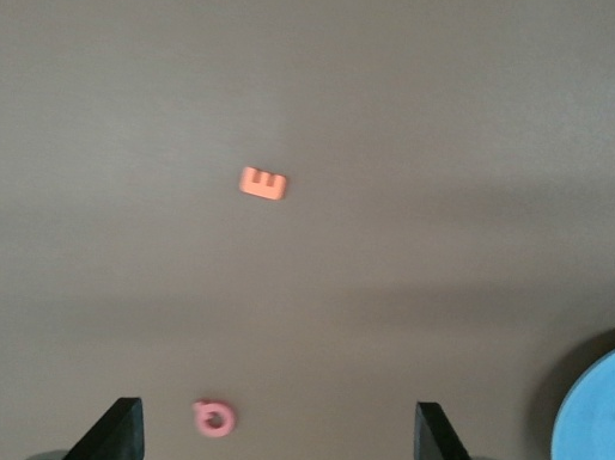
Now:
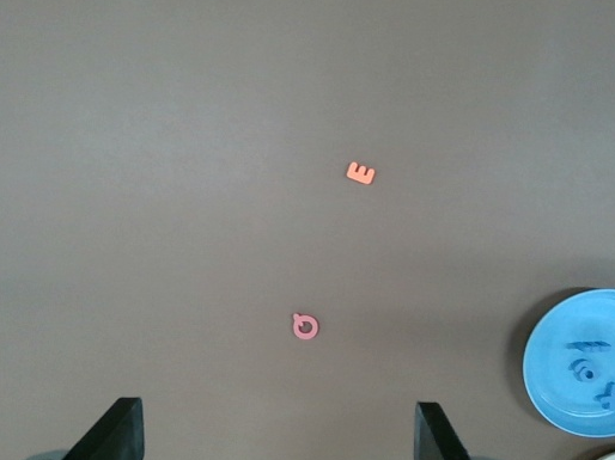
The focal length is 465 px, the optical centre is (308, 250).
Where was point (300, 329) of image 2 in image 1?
[209, 423]
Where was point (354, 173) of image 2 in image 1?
[253, 185]
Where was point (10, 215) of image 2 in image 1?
out of view
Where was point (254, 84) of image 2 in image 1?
[80, 61]
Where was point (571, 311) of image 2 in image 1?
out of view
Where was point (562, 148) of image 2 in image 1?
[592, 104]
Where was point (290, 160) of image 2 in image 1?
[154, 175]
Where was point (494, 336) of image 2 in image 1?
[503, 409]
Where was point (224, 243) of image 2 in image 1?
[80, 308]
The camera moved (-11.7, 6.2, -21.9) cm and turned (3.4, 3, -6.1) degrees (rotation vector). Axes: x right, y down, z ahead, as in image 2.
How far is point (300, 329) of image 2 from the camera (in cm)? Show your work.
In image 1: (209, 423)
Lens distortion: small
Without the rotation = (209, 423) rotated by (-3.4, -3, 6.1) degrees = (160, 444)
Shift in x = 160 - 300 = -140 px
Pixels from centre = 160 - 308 = -148 px
Depth = (focal length * move right - pixels from centre * move ahead) / shift = (465 * (-11.7) - (-148) * (-21.9)) / (-140) = (-5440.5 - 3241.2) / (-140) = -8681.7 / (-140) = 62.0 cm
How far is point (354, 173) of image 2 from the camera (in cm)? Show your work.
In image 1: (253, 185)
Lens distortion: small
Without the rotation = (253, 185) rotated by (-3.4, -3, 6.1) degrees = (234, 206)
Shift in x = 234 - 354 = -120 px
Pixels from centre = 234 - 308 = -74 px
Depth = (focal length * move right - pixels from centre * move ahead) / shift = (465 * (-11.7) - (-74) * (-21.9)) / (-120) = (-5440.5 - 1620.6) / (-120) = -7061.1 / (-120) = 58.8 cm
